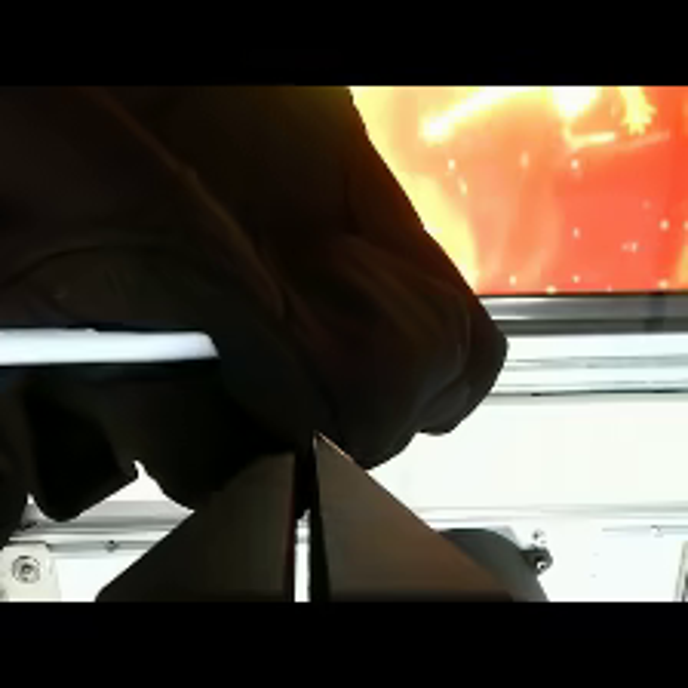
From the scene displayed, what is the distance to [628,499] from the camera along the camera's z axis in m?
0.478

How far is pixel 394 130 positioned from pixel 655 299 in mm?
191

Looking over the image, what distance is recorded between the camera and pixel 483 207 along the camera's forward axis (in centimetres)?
40.7

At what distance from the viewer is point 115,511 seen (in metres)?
0.477

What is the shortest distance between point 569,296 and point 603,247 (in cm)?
3.4

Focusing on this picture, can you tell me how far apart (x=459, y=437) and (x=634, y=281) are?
0.142m

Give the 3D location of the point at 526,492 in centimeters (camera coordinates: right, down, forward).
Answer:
(15.4, 7.6, 47.5)

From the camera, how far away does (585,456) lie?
467mm

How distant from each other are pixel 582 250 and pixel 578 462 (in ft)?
0.466

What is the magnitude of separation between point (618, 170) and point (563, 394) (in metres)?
0.139

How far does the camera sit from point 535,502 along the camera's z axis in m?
0.477

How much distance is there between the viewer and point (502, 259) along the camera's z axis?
419 millimetres

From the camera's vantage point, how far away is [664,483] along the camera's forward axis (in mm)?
474

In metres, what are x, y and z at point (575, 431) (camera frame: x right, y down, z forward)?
(0.182, 0.033, 0.461)

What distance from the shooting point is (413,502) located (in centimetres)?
47.6

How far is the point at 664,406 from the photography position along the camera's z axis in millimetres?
455

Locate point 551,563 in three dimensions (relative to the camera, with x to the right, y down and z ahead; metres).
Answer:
(0.174, 0.126, 0.485)

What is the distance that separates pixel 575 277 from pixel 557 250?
0.022 m
